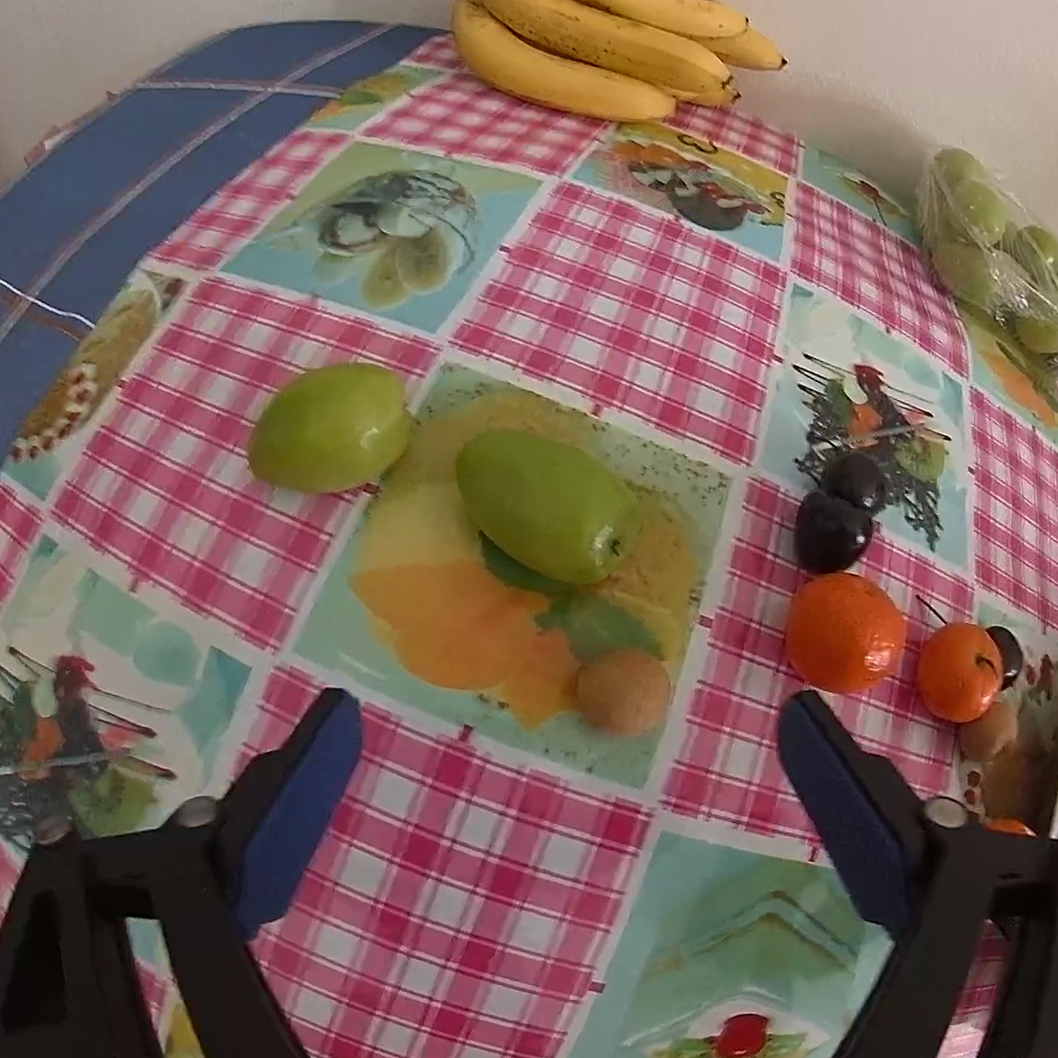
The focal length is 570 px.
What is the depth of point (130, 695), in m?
0.138
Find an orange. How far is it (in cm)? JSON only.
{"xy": [847, 630], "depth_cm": 15.3}
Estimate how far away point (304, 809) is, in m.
0.076
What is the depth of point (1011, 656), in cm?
17.8
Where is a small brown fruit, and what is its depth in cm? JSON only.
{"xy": [622, 692], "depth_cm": 14.9}
